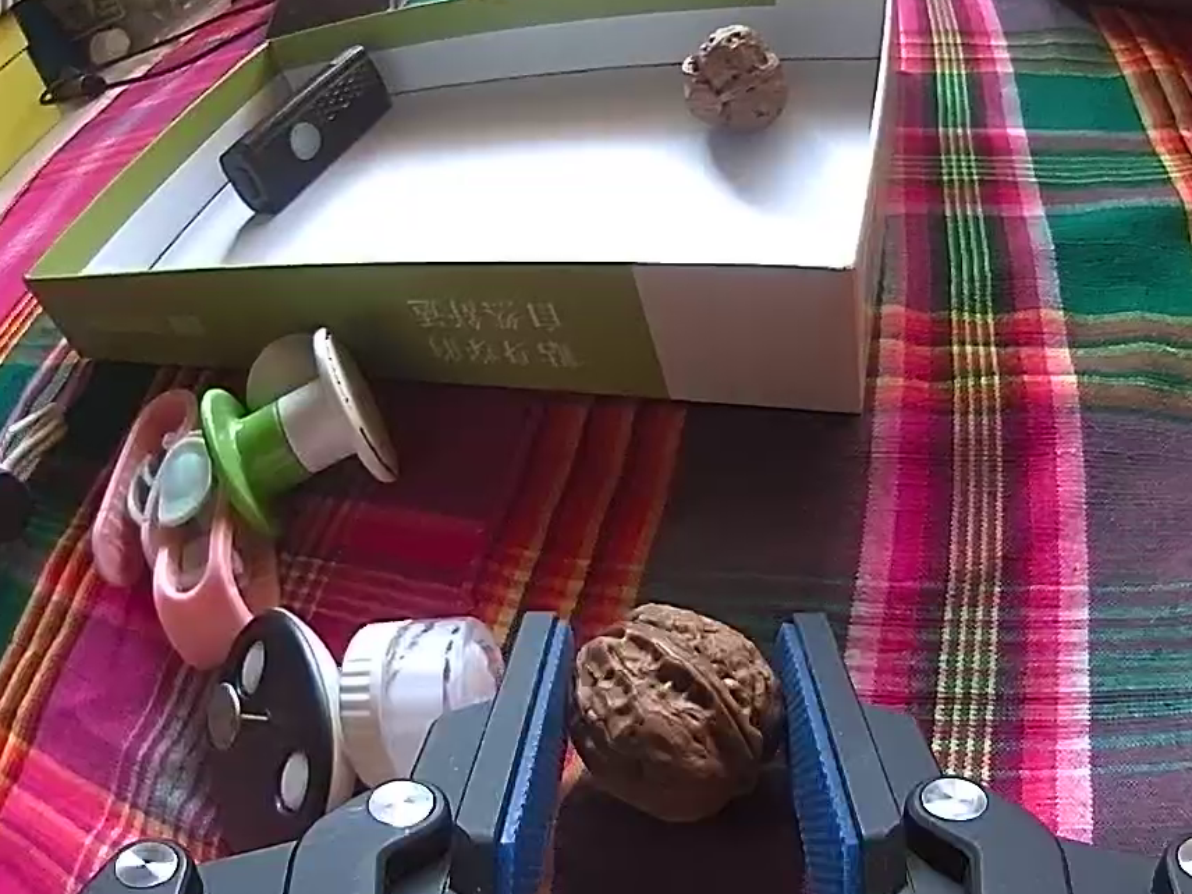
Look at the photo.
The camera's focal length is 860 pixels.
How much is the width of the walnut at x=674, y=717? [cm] 2.8 cm
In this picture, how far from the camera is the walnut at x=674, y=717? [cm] 10.6 cm
